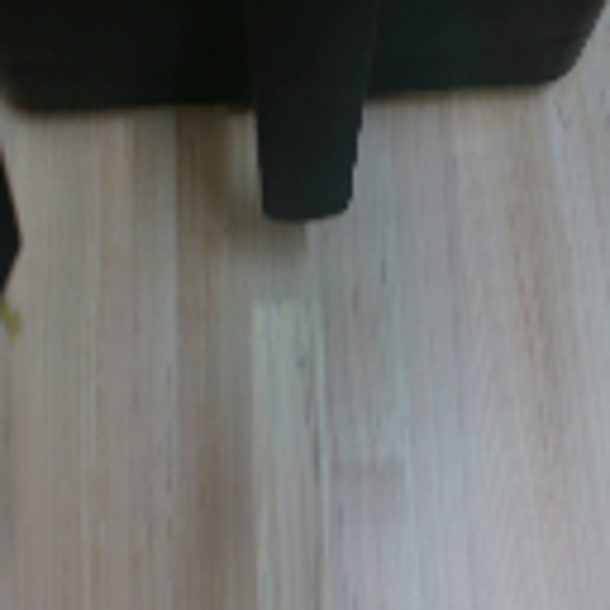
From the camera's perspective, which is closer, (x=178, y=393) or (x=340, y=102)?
(x=340, y=102)

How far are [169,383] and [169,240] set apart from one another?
49 millimetres

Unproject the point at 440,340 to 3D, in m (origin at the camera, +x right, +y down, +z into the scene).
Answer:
(0.060, 0.012, 0.260)

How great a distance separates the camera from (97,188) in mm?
274

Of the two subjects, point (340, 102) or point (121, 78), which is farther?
point (121, 78)

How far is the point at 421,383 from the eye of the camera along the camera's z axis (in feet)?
0.844

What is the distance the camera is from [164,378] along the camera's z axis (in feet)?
0.844

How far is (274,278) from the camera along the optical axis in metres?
0.266

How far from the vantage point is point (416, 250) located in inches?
10.54

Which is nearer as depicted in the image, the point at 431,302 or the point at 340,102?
the point at 340,102

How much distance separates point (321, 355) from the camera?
0.850 ft

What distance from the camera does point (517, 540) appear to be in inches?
9.57

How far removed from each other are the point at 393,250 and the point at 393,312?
0.022 meters

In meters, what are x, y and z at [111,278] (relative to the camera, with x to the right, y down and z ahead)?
(-0.087, -0.008, 0.265)

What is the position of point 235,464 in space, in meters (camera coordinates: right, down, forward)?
(-0.030, 0.052, 0.251)

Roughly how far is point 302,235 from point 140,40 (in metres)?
0.091

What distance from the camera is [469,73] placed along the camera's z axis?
0.261 meters

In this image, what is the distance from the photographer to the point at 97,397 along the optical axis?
25.6 centimetres

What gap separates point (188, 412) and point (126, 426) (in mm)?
26

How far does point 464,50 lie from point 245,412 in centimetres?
14.8
